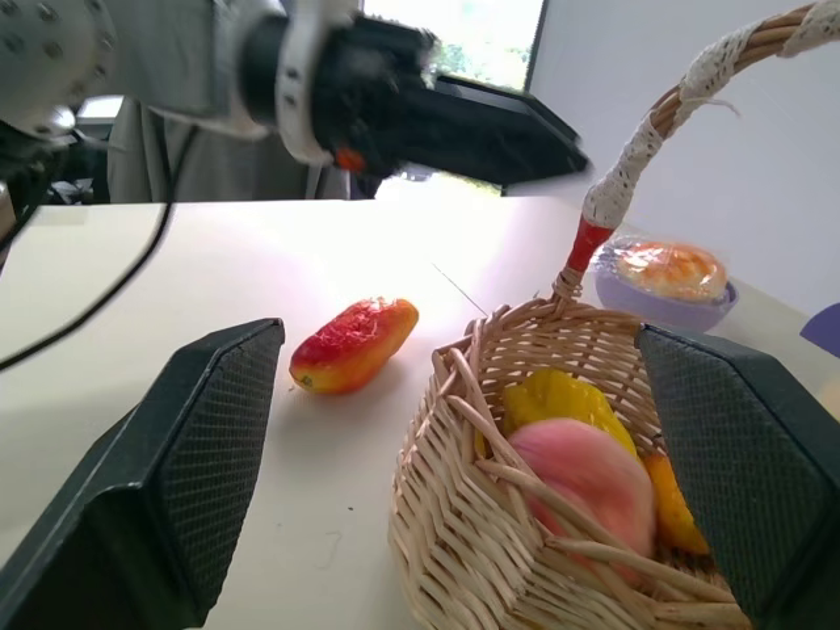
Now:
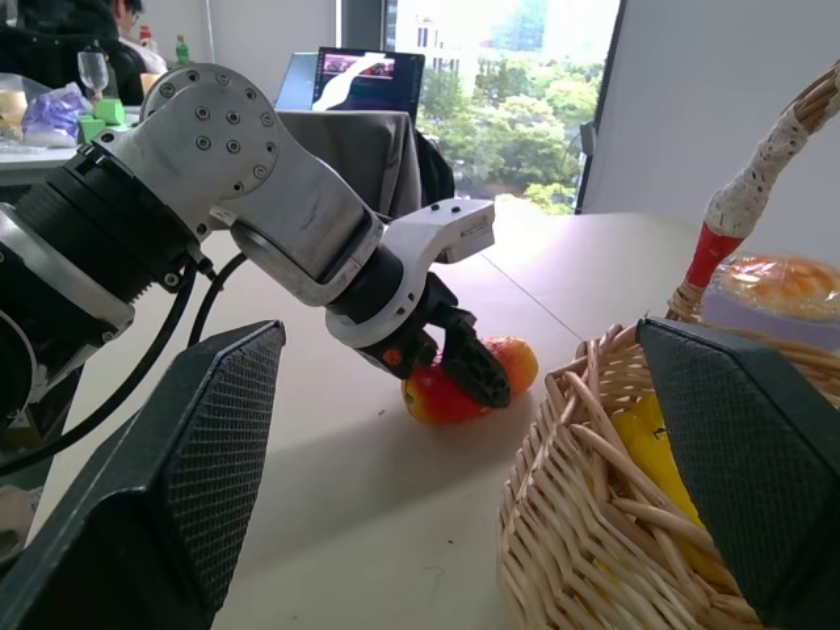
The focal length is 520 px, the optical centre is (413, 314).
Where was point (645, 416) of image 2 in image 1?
[533, 389]
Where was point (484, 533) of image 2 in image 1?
[382, 498]
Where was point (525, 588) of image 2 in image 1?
[409, 544]
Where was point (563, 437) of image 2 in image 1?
[441, 408]
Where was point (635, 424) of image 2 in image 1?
[524, 396]
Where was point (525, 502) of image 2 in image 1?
[410, 467]
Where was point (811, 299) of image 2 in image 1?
[689, 283]
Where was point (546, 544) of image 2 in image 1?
[426, 503]
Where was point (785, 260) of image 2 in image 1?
[671, 246]
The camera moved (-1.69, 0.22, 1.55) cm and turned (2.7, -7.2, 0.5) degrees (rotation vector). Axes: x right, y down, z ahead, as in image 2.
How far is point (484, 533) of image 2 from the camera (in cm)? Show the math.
In image 1: (382, 498)
Lens distortion: small
Corrected for the turn = (382, 498) rotated by (-2.7, 7.2, -0.5) degrees = (449, 526)
Shift in x = 449 - 484 = -35 px
Pixels from centre = 449 - 413 = 36 px
Depth = (focal length · move right - pixels from centre · move ahead) / shift = (520 · (-1.69) - 36 · 1.55) / (-35) = (-878.8 - 55.8) / (-35) = -934.6 / (-35) = 26.7 cm
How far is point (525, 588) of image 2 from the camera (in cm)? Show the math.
In image 1: (409, 544)
Lens distortion: small
Corrected for the turn = (409, 544) rotated by (-2.7, 7.2, -0.5) degrees = (477, 576)
Shift in x = 477 - 525 = -48 px
Pixels from centre = 477 - 413 = 64 px
Depth = (focal length · move right - pixels from centre · move ahead) / shift = (520 · (-1.69) - 64 · 1.55) / (-48) = (-878.8 - 99.2) / (-48) = -978 / (-48) = 20.4 cm
